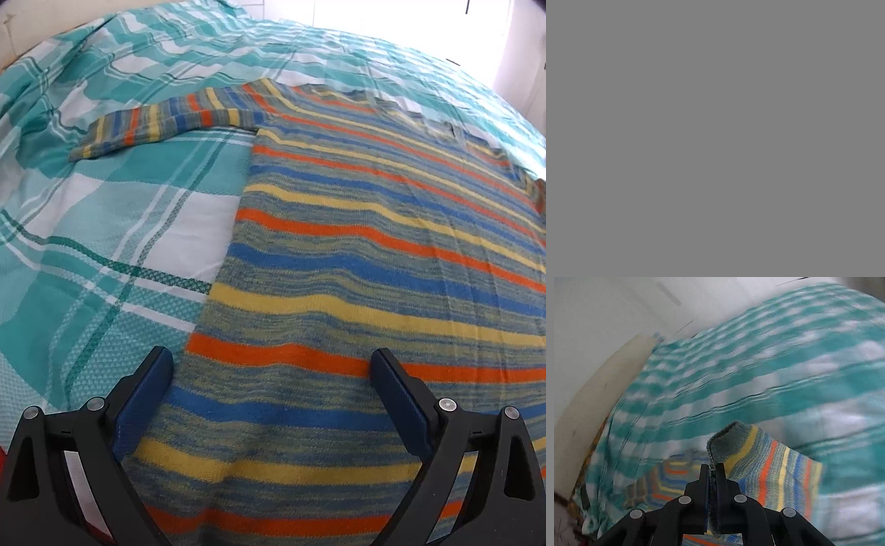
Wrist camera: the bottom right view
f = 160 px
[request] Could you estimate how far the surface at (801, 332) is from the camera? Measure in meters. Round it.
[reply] 0.46 meters
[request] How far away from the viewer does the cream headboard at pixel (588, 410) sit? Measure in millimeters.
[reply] 774 millimeters
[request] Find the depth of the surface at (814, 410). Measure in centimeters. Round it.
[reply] 28 centimeters
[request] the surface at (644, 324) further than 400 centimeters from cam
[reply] no
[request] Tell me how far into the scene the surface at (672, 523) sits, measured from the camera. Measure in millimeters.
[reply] 56 millimeters
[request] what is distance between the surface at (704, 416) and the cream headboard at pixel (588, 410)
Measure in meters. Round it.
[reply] 0.86 meters
